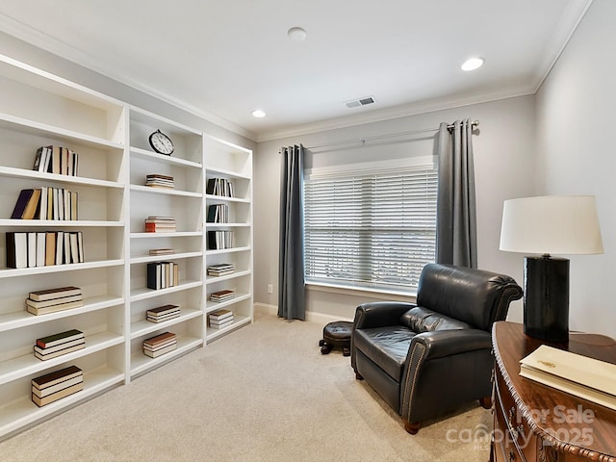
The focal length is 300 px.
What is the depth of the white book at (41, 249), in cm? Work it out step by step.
Edge pixels: (41, 232), (41, 266)
True span ≈ 22.9 cm
Apparent span = 266 − 232 = 34 px
Depth = focal length × true span ÷ apparent span = 300 × 22.9 ÷ 34 = 202.1 cm
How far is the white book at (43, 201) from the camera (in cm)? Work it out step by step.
Edge pixels: (45, 186), (41, 220)
True span ≈ 22.7 cm
Apparent span = √((45 − 41)² + (220 − 186)²) = 34 px
Depth = focal length × true span ÷ apparent span = 300 × 22.7 ÷ 34 = 200.3 cm
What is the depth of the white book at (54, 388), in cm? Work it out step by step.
Edge pixels: (33, 392), (83, 380)
True span ≈ 35.6 cm
Apparent span = √((83 − 33)² + (392 − 380)²) = 51 px
Depth = focal length × true span ÷ apparent span = 300 × 35.6 ÷ 51 = 209.4 cm
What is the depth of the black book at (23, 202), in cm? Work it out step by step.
Edge pixels: (28, 189), (15, 219)
True span ≈ 22.0 cm
Apparent span = √((28 − 15)² + (219 − 189)²) = 33 px
Depth = focal length × true span ÷ apparent span = 300 × 22.0 ÷ 33 = 200.0 cm
